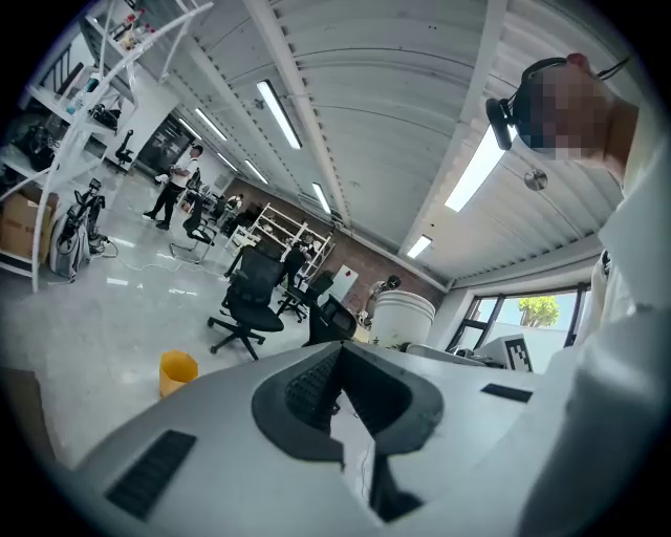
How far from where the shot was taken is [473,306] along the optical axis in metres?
3.18

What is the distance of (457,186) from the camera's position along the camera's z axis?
124.1 cm

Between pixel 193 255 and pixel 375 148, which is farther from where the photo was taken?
pixel 193 255

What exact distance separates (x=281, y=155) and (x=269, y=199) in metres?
1.90

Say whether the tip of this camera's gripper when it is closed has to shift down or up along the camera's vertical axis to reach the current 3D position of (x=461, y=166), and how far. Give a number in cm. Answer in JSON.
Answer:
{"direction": "up", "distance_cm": 121.5}

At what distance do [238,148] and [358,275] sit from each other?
5.65 m

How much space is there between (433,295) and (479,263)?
6.868ft

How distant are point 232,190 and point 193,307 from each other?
5.82 meters

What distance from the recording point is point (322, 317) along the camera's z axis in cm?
105.2

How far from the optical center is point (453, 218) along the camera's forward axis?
87.58 inches

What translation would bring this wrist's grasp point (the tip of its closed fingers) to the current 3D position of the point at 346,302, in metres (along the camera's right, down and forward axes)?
(0.267, 1.127, 4.747)

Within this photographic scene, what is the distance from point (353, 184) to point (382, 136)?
56.60 inches

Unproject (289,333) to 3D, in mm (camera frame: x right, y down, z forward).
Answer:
(-749, 1071, 2316)

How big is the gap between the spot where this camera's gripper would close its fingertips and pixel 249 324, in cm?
133.7

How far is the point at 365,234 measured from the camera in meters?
4.91

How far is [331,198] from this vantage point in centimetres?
434.4

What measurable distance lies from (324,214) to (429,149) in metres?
3.87

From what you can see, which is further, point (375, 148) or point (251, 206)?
point (251, 206)

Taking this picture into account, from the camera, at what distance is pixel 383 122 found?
147.3 centimetres

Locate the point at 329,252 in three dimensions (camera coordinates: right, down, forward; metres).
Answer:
(-0.253, -0.401, 4.996)

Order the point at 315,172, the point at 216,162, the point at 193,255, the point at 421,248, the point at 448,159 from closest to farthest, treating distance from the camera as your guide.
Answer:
1. the point at 448,159
2. the point at 193,255
3. the point at 421,248
4. the point at 315,172
5. the point at 216,162

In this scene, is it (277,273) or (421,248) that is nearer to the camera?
(277,273)

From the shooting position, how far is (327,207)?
415.8 centimetres

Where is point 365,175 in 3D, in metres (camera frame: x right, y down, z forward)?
(0.505, -1.631, 2.652)

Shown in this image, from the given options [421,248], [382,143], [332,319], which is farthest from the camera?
[421,248]

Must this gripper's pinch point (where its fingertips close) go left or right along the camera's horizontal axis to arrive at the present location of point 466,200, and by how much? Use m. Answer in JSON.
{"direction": "right", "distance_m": 1.328}

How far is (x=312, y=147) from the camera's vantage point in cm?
231.0
